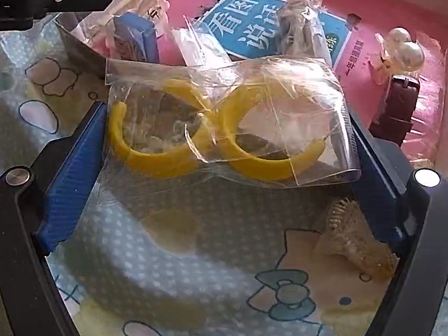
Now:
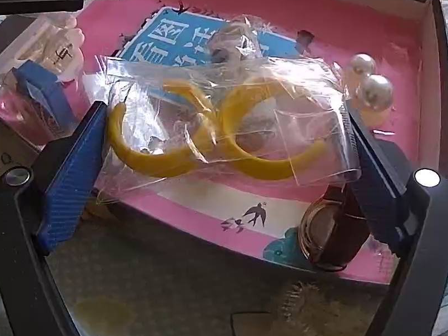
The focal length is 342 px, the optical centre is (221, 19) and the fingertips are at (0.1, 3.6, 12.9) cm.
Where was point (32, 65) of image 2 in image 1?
[132, 15]
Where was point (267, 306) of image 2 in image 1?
[314, 225]
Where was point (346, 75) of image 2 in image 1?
[386, 42]
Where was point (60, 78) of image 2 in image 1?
[155, 28]
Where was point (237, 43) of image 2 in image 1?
[302, 11]
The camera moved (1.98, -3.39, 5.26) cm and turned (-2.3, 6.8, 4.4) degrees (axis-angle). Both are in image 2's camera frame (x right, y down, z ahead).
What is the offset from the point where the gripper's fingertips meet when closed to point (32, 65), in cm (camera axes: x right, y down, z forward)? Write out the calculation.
Same point in image 1: (132, 15)
Lens distortion: too large to triangulate
Estimated depth ~ 18.4 cm
Right of the camera ~ -11.5 cm
Down from the camera ~ 2.8 cm
From the fingertips = (right, down, depth) - fingertips = (-11.5, 2.8, 18.4) - (0.1, 3.6, 12.9) = (-11.6, -0.8, 5.5) cm
Between the fingers? no
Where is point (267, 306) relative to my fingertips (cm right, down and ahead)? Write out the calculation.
Same point in image 1: (314, 225)
Lens distortion: too large to triangulate
Estimated depth ~ 12.2 cm
Right of the camera ~ 2.2 cm
Down from the camera ~ 14.0 cm
From the fingertips = (right, down, depth) - fingertips = (2.2, 14.0, 12.2) - (0.1, 3.6, 12.9) = (2.1, 10.4, -0.7) cm
Between the fingers? no
